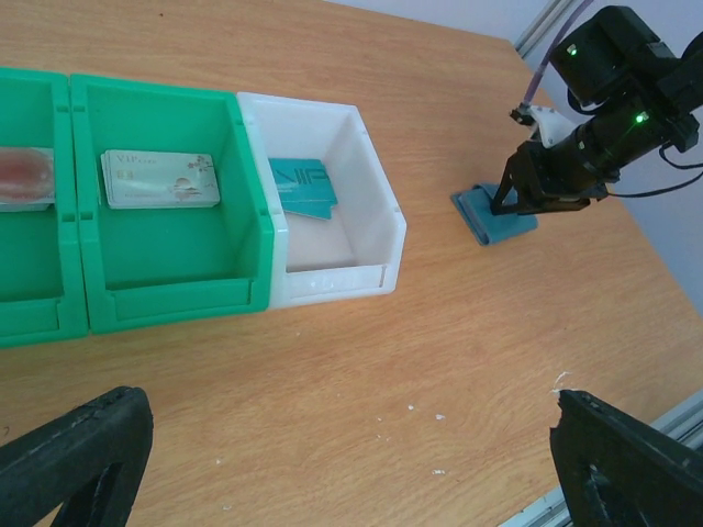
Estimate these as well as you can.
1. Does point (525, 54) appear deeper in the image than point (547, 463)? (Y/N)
Y
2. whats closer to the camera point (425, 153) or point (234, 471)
point (234, 471)
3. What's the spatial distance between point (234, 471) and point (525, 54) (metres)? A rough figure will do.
0.94 m
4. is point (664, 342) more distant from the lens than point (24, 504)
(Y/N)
Y
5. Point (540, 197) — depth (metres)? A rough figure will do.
0.43 m
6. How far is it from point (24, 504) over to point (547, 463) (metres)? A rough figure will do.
0.45 m
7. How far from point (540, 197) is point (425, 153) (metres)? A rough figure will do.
0.18 m
